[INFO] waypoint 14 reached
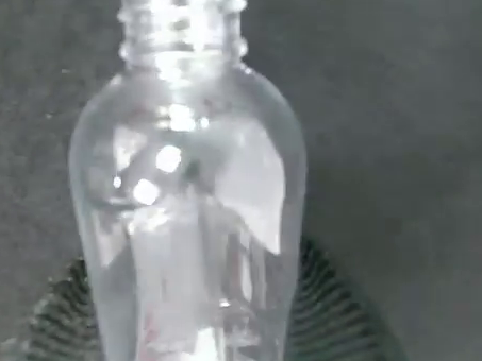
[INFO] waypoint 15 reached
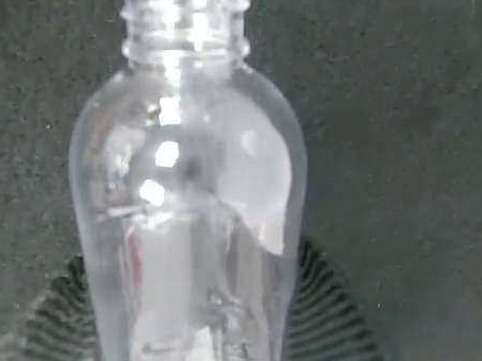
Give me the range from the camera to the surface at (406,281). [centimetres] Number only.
21
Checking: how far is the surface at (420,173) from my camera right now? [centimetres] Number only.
20
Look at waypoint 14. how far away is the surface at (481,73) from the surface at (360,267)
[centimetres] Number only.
7
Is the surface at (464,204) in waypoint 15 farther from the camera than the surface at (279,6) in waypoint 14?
Yes
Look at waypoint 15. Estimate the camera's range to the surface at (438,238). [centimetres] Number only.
21
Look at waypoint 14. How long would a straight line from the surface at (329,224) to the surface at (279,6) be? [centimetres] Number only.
7
